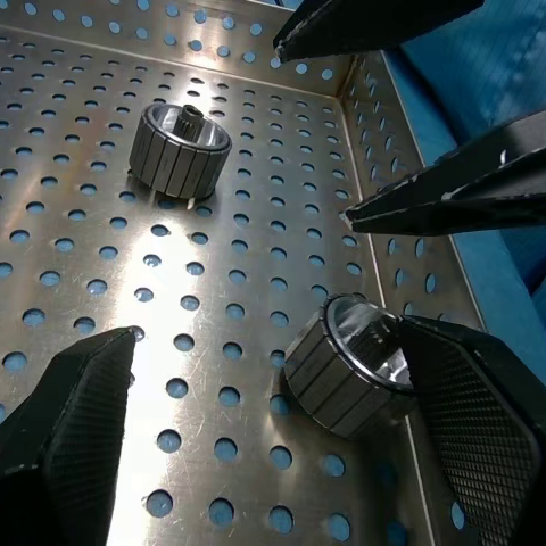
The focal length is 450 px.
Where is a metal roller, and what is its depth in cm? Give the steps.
Pixel: (181, 148)
Opposite edges: (137, 133), (222, 167)
Apparent size = √((222 - 137)² + (167 - 133)²) = 92 px
Actual size ≈ 3.7 cm
Distance = focal length × actual size / apparent size = 450 × 3.7 / 92 = 18.1 cm
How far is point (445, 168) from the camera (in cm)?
8.4
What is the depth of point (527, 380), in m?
0.07
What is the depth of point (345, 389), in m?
0.12
